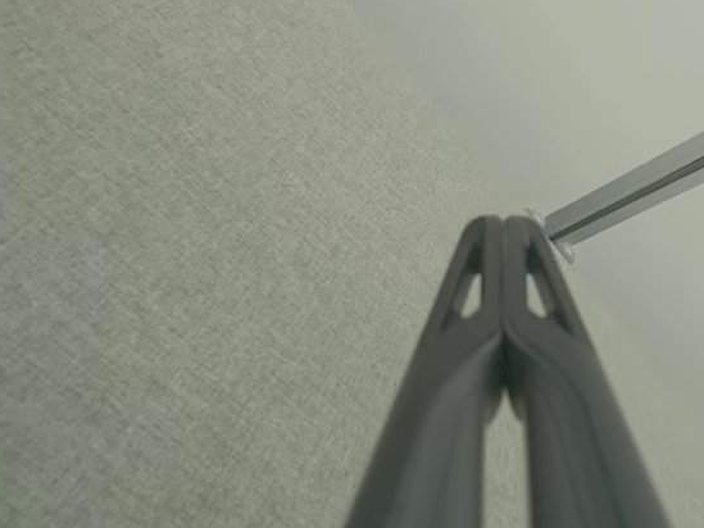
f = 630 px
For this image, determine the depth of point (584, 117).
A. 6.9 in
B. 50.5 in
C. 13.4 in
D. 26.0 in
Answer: D
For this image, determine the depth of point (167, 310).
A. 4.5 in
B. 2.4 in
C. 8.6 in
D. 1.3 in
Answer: C
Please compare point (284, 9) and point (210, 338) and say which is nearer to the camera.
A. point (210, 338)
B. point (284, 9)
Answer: A
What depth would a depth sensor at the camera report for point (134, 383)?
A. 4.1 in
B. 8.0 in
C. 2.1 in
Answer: B
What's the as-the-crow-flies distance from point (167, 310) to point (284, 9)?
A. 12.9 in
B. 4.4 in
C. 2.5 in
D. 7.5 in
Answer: D
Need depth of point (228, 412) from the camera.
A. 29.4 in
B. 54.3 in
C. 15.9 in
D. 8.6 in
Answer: D
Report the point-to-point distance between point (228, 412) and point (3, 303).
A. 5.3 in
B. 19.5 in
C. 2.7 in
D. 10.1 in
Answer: C
